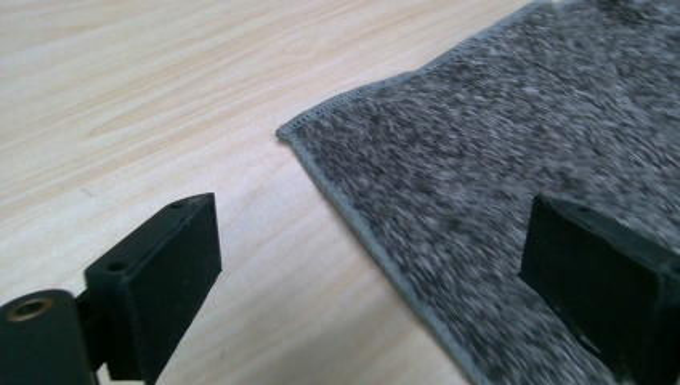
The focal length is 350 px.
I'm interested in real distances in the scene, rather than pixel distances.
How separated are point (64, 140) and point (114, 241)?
53 mm

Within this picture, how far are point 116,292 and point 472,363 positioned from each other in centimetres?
11.2

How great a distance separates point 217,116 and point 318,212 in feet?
0.21

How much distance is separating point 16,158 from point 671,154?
290 millimetres

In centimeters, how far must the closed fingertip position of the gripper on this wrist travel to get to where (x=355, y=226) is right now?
2.5

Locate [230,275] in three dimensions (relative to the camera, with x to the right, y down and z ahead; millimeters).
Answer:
(-40, 30, 126)

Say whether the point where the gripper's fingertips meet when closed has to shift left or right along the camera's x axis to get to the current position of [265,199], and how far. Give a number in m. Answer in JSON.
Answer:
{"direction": "left", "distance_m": 0.039}

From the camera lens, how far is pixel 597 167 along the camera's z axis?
0.523ft

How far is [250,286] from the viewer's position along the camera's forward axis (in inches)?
4.91

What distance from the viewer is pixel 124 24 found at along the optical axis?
0.17 m

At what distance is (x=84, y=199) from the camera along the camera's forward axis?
5.23 inches

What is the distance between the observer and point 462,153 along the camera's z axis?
6.16 inches

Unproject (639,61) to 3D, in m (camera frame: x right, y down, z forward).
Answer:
(0.167, -0.073, 0.193)

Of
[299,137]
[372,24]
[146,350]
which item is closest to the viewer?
[146,350]

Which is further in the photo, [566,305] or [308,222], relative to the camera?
[308,222]

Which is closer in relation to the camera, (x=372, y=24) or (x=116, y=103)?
(x=116, y=103)

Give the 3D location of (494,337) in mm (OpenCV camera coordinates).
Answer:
(55, 52, 124)

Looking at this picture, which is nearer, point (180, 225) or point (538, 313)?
point (180, 225)

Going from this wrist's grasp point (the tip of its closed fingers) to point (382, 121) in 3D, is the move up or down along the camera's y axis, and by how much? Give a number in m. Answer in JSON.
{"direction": "up", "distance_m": 0.040}

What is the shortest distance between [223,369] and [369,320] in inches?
2.02

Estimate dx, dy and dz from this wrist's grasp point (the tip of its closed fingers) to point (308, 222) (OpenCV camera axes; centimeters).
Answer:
(-2.2, 0.4, 2.3)

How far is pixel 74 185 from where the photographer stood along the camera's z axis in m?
0.14

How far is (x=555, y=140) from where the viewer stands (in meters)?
0.16

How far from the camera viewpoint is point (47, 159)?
5.45 inches

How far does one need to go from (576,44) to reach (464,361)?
185 mm

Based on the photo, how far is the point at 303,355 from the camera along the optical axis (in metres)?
0.12

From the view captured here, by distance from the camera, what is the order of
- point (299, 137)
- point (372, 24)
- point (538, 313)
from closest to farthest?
point (538, 313) < point (299, 137) < point (372, 24)
